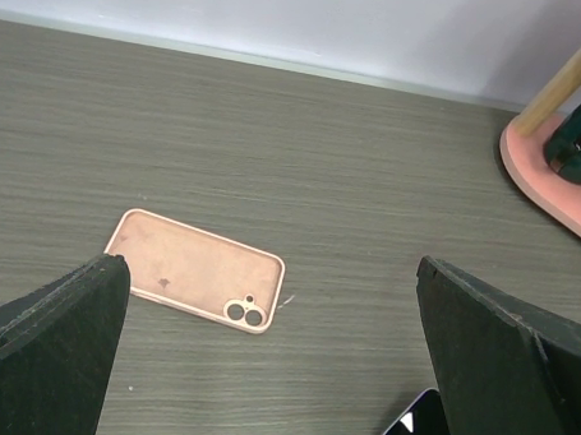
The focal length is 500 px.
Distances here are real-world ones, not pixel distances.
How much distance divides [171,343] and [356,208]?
252 mm

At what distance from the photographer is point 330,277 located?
1.668ft

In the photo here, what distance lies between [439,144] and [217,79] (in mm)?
299

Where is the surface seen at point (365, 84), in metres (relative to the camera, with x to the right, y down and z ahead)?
(0.104, -0.183, 0.689)

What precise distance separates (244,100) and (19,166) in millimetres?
262

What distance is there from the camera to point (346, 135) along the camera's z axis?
624 millimetres

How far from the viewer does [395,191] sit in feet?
1.951

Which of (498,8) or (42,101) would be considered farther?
(498,8)

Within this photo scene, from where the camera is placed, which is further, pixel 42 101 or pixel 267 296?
pixel 42 101

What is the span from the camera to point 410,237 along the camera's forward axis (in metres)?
0.563

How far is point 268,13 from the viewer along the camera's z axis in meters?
0.631

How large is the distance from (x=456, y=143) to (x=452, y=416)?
0.596m

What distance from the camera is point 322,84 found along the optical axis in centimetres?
66.5

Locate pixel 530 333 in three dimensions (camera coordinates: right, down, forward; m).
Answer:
(0.043, 0.021, 0.089)

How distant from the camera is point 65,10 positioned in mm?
615

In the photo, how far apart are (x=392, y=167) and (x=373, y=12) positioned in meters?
0.203

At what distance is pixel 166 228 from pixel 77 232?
8.2cm

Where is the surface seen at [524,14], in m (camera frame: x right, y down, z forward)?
(0.303, -0.264, 0.646)

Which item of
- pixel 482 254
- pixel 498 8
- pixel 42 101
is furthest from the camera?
pixel 498 8

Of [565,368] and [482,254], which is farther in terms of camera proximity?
[482,254]

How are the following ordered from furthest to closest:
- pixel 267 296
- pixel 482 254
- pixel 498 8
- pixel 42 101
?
pixel 498 8, pixel 482 254, pixel 42 101, pixel 267 296

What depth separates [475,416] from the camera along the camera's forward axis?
110 millimetres

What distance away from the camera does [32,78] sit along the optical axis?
546 millimetres
